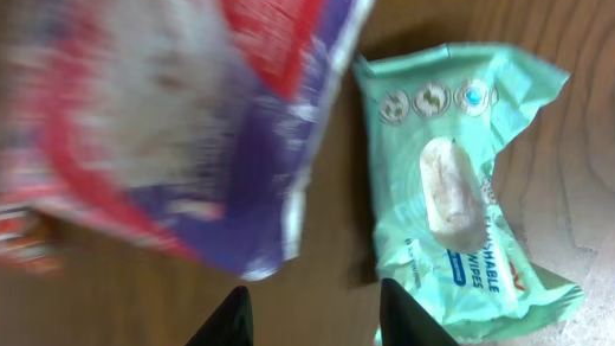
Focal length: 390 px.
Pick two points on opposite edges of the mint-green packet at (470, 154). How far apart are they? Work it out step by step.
Actual size ≈ 12.3 cm
Opposite edges: (458, 44), (491, 340)
Apparent size = √((491 - 458)² + (340 - 44)²) = 298 px
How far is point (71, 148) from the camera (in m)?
0.143
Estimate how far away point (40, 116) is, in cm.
14.4
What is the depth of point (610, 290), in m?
0.173
